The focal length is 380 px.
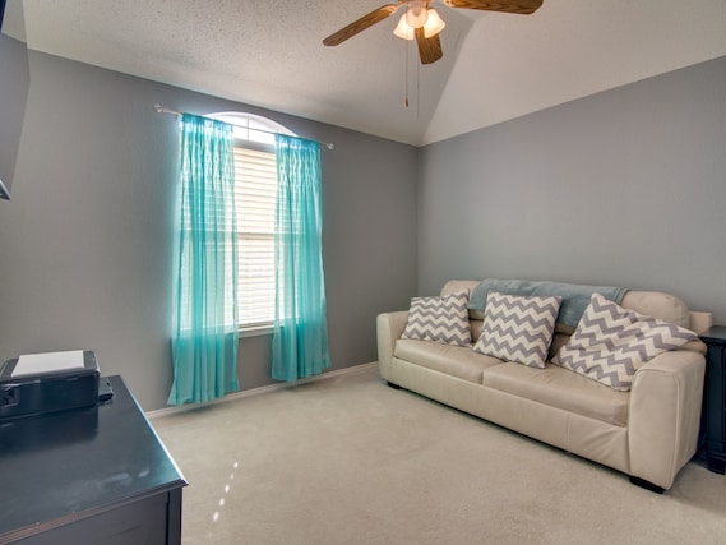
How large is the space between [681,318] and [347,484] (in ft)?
7.58

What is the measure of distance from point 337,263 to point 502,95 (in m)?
2.16

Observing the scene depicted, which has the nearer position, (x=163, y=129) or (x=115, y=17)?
(x=115, y=17)

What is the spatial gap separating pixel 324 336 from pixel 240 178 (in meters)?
1.63

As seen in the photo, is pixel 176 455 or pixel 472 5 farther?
pixel 176 455

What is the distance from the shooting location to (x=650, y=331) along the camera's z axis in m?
2.33

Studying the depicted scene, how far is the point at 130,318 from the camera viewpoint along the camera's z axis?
2.67m

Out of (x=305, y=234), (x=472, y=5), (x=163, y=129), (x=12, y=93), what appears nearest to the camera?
(x=472, y=5)

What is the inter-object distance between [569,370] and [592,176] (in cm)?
162

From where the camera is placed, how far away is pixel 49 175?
236 cm

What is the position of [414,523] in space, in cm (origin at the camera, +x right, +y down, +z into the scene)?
(23, 114, 172)

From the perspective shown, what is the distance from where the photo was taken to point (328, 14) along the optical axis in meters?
2.54

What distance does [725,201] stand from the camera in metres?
2.58

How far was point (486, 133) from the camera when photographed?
12.7 feet

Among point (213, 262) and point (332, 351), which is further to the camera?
point (332, 351)

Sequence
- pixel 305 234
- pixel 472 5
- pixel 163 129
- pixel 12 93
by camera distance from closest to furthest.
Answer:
pixel 472 5 < pixel 12 93 < pixel 163 129 < pixel 305 234

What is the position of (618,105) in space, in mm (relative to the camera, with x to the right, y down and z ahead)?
(1967, -1292, 3015)

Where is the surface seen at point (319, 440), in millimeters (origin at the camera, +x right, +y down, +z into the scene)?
(-289, 1108, 2476)

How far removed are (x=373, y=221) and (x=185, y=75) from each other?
7.09ft

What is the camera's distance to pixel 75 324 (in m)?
2.46

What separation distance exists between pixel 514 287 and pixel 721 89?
1831mm

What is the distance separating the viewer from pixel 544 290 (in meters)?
3.11

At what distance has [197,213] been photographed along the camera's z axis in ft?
9.29
